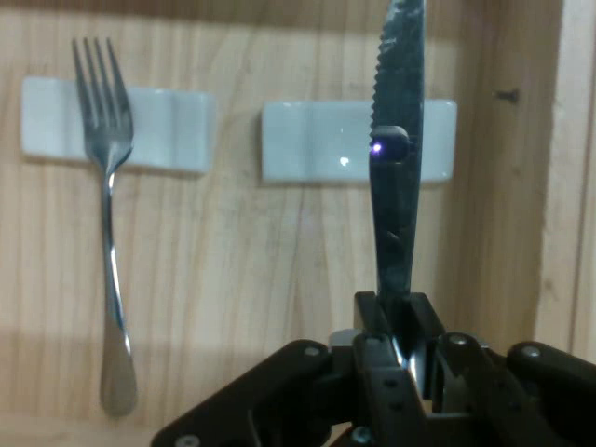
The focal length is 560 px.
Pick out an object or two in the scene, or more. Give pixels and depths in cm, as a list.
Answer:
- steel knife (399, 159): 16.1 cm
- fork (107, 233): 33.4 cm

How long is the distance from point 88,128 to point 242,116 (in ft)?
0.282

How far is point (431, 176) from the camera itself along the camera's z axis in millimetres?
312

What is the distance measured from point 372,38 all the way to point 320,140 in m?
0.071

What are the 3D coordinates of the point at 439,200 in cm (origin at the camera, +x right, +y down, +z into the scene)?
(8.2, -1.3, 32.8)

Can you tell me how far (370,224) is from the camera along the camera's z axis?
329 millimetres

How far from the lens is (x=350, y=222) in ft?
1.082

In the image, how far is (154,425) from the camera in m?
0.336

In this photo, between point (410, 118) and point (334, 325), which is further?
point (334, 325)

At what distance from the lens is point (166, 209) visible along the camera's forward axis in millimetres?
334

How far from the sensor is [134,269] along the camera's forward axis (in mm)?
335

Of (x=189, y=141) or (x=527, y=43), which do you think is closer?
(x=527, y=43)

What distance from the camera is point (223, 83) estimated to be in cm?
33.2

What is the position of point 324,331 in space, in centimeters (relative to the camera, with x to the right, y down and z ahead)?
(1.5, 6.4, 33.1)

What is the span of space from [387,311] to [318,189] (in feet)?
0.547

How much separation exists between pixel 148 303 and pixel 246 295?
5.8 cm

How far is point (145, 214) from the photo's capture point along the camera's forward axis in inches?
13.17

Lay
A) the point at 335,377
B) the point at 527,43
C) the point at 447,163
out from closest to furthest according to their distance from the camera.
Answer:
the point at 335,377 → the point at 527,43 → the point at 447,163
